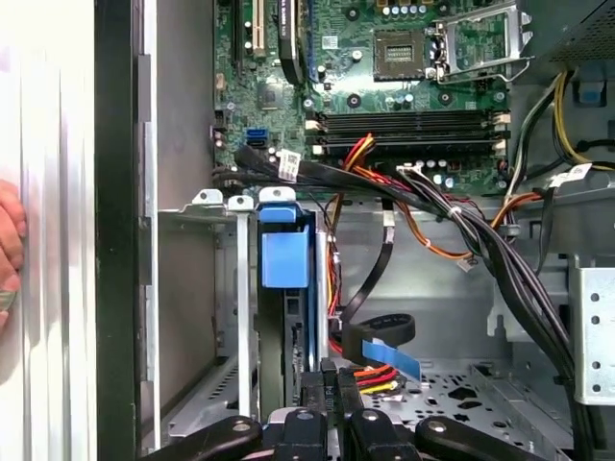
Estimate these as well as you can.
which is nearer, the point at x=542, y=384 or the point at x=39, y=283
the point at x=542, y=384
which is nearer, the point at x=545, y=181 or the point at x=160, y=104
the point at x=160, y=104
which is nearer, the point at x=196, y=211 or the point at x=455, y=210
the point at x=196, y=211
